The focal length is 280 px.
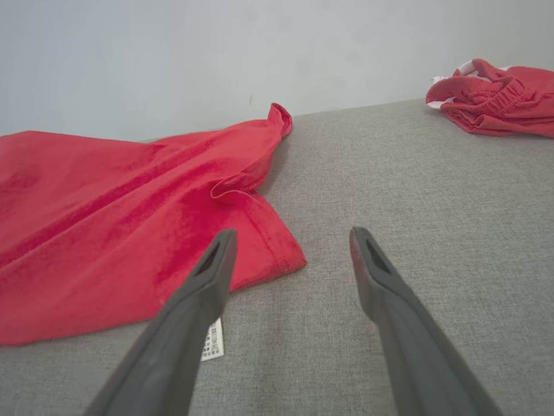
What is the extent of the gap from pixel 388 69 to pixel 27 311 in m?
0.600

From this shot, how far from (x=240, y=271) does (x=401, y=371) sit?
127 mm

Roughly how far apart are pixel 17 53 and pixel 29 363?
0.678 m

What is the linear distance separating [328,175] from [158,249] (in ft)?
0.490

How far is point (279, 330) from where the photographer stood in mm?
150

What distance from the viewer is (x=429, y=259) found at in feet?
0.541

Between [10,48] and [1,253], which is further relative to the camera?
[10,48]

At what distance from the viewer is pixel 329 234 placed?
19.6cm

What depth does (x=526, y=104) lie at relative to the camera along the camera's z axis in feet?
0.766

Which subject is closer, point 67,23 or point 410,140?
point 410,140

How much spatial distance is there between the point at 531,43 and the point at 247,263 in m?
0.642

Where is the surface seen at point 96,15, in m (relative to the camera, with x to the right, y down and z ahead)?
(-0.321, -0.341, 0.546)

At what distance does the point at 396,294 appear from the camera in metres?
0.074

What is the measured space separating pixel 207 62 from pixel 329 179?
0.437 m

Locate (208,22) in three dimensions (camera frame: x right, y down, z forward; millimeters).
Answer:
(-119, -325, 531)

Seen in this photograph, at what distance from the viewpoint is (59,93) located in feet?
2.056

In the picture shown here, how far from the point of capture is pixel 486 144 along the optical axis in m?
0.250

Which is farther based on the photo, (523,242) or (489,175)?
(489,175)

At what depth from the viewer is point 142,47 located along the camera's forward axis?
1.852 ft

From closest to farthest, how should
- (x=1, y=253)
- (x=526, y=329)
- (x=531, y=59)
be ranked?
1. (x=526, y=329)
2. (x=1, y=253)
3. (x=531, y=59)

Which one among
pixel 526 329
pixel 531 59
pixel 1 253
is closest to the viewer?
pixel 526 329

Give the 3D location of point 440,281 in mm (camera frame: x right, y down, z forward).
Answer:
(94, 42, 152)

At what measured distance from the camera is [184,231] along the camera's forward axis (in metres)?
0.198
